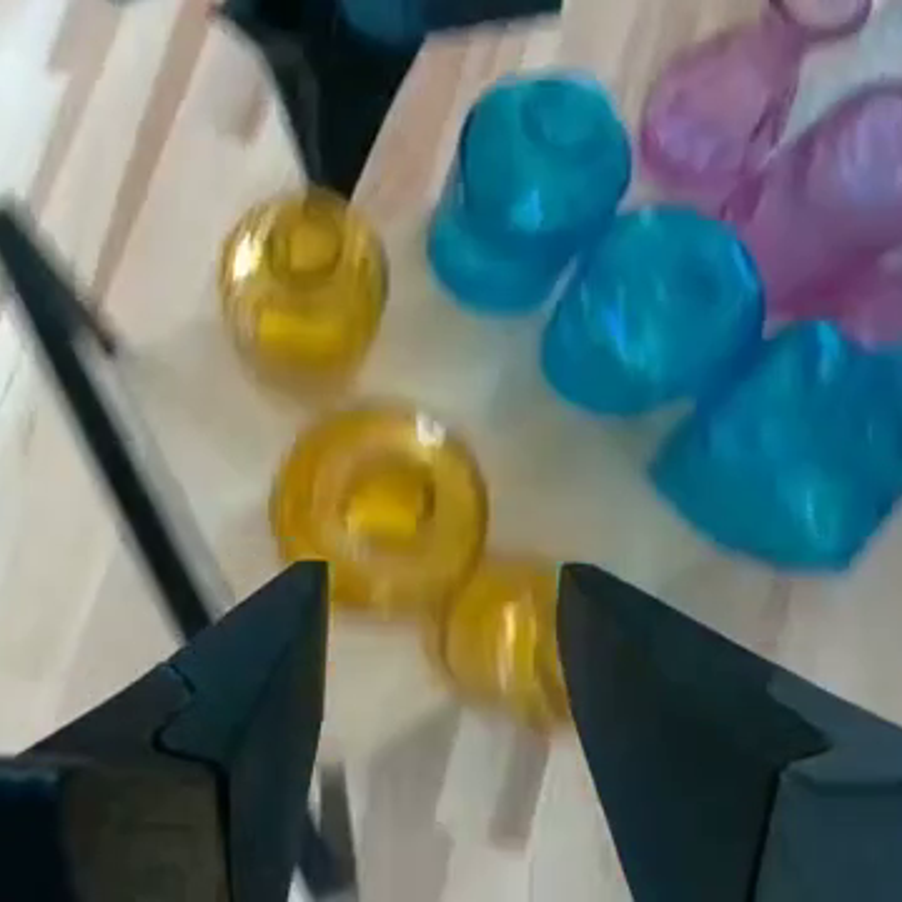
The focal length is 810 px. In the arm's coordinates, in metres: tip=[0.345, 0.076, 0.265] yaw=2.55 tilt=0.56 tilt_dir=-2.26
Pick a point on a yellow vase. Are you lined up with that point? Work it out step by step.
Yellow vase: pixel (379, 499)
Going straight down, the gripper lands at: (372, 622)
Error right in the picture ≈ -0.002 m
Error up in the picture ≈ 0.036 m
Picture right, in the arm's axes = (cos(yaw), sin(yaw)) = (cos(2.55), sin(2.55)) = (-0.830, 0.558)
Picture up, in the arm's axes = (-sin(yaw), cos(yaw)) = (-0.558, -0.830)
Move = error right × picture right + error up × picture up = -0.002 × (-0.830, 0.558) + 0.036 × (-0.558, -0.830) = (-0.018, -0.031) m
Target = tip + move = (0.345, 0.076) + (-0.018, -0.031) = (0.327, 0.045) m
Length of the move = √((-0.018)² + (-0.031)²) = 0.036 m
Lined up (within 0.02 m)? 0.036 ≥ 0.02, so no
